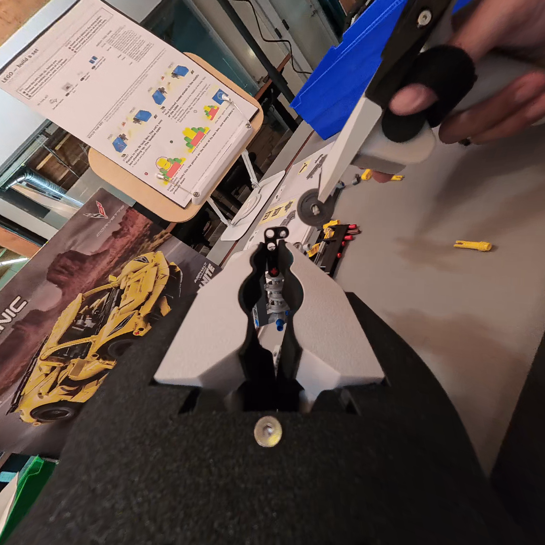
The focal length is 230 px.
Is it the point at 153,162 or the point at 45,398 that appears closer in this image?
the point at 45,398

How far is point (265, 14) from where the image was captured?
384.5 cm

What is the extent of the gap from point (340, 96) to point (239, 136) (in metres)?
0.21

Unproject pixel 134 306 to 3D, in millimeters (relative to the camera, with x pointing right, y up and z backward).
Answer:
(-244, -61, -403)

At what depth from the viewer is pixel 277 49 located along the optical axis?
397.7 cm

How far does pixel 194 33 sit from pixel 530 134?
5182 mm

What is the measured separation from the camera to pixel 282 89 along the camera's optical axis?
73.8cm

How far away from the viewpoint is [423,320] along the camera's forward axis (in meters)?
0.16

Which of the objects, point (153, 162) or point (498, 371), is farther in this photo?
point (153, 162)

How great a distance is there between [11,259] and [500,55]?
225.85 inches

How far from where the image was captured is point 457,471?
4.7 centimetres

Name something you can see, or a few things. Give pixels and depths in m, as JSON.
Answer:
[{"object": "blue bin", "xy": [339, 79], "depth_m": 0.383}]

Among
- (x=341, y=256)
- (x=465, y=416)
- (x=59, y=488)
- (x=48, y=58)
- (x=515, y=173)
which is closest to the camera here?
(x=59, y=488)

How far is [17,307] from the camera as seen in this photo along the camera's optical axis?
32.2 centimetres

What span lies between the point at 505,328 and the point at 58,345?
0.50 meters

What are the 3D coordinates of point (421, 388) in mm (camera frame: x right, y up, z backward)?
(40, -31, -62)

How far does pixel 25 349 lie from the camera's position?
1.056 feet

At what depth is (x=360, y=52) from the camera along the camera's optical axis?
1.105 ft
